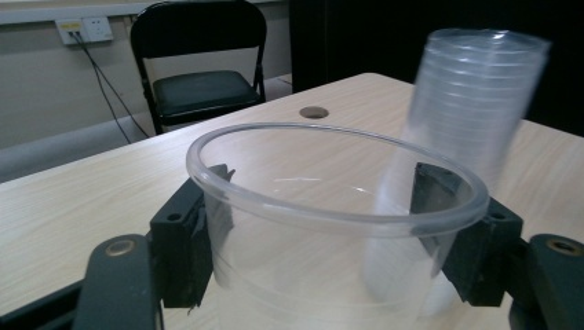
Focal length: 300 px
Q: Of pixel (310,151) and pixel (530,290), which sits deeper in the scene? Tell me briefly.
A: Probably pixel (310,151).
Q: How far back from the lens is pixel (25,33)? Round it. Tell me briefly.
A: About 102 cm.
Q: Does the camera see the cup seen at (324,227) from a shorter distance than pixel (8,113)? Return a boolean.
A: True
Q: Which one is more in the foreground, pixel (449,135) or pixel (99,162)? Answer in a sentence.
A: Pixel (449,135) is nearer the lens.
